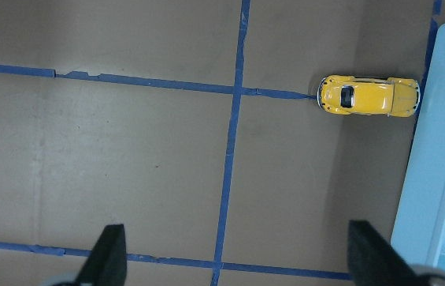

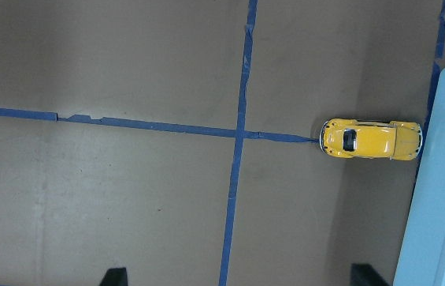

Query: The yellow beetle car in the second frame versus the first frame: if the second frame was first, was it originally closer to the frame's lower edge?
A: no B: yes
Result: B
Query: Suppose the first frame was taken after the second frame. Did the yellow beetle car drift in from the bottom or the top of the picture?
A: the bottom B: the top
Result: A
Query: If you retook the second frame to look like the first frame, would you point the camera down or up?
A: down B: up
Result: A
